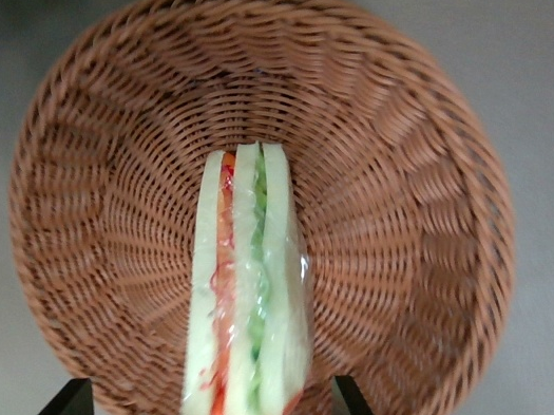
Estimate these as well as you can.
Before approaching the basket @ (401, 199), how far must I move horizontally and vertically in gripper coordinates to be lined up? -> Right by 9.1 centimeters / up by 6.6 centimeters
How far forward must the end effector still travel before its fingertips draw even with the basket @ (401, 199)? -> Around 8.6 centimeters
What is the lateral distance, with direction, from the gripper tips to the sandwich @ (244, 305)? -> Right by 0.2 centimeters
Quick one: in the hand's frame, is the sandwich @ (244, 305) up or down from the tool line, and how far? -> Up by 2.1 centimeters
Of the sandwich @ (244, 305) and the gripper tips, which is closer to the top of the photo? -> The sandwich @ (244, 305)
